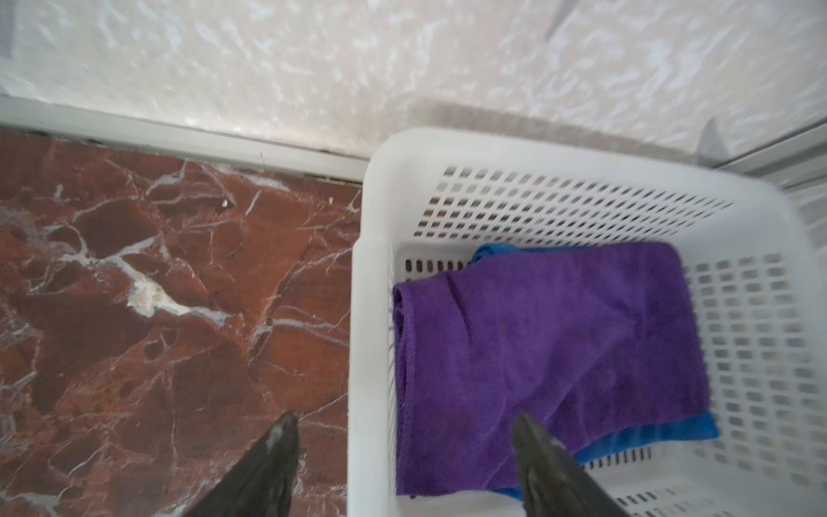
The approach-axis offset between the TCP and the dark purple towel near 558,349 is 117 millimetres.
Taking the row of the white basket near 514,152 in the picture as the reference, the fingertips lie below it.
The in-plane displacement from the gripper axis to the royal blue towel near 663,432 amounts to 224 millimetres right and 146 millimetres down.
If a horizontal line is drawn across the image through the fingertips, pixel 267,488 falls below it.
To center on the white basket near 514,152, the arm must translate right.
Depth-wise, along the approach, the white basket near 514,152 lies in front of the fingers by 120 millimetres.
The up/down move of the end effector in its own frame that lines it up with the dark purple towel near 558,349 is 79 millimetres down.
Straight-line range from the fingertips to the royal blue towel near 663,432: 284 millimetres.
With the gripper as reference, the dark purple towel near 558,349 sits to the right.
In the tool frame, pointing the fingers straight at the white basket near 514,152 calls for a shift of 69 millimetres right and 63 millimetres up.
